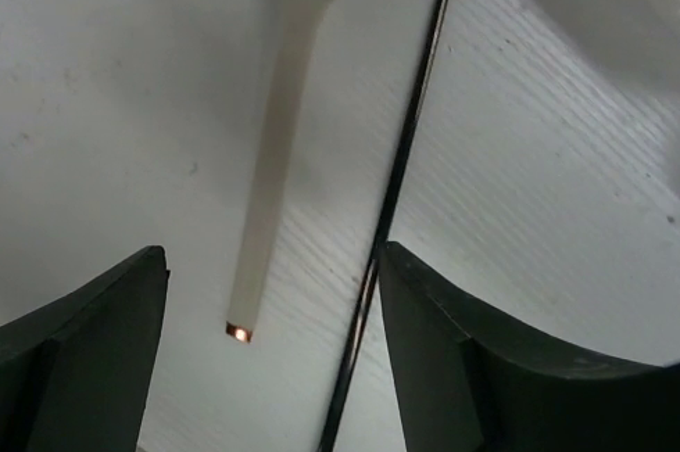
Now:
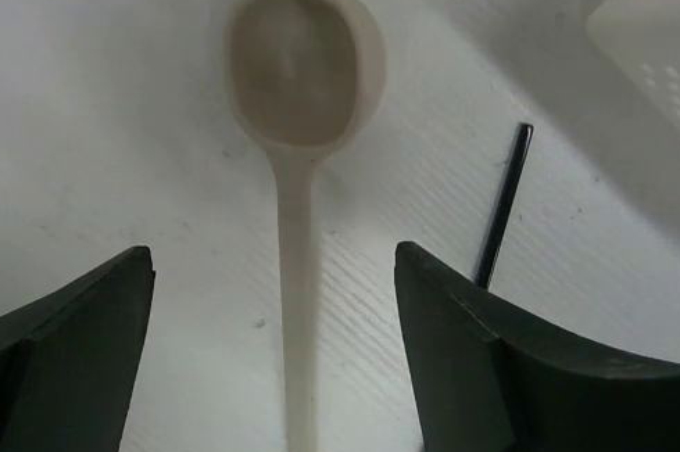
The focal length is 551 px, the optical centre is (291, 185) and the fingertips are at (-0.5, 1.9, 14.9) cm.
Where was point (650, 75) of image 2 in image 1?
out of view
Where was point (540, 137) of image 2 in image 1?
out of view
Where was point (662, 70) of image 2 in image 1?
out of view
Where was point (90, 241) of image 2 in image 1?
[24, 83]
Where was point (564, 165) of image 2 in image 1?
out of view
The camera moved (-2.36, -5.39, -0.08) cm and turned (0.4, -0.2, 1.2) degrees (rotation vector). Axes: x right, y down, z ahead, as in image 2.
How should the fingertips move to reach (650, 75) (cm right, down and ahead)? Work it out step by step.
In image 1: out of view, so can't triangulate
Depth by eye ≈ 14.3 cm
Right of the camera ≈ 9.5 cm
Down from the camera ≈ -2.9 cm
From the fingertips = (right, down, depth) − fingertips = (9.5, -2.9, 14.3) − (-0.5, 1.9, 14.9) = (10.0, -4.8, -0.6) cm
If I closed now, would that point be between the fingertips? no
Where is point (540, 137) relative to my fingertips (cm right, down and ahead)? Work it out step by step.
In image 1: out of view, so can't triangulate
Depth by eye ≈ 16.8 cm
Right of the camera = (x − centre x) × depth ÷ focal length = (540 − 291) × 16.8 ÷ 551 = 7.6 cm
Down from the camera = (y − centre y) × depth ÷ focal length = (137 − 185) × 16.8 ÷ 551 = -1.5 cm
From the fingertips = (right, down, depth) − fingertips = (7.6, -1.5, 16.8) − (-0.5, 1.9, 14.9) = (8.1, -3.4, 1.9) cm
If I closed now, would that point be between the fingertips? no
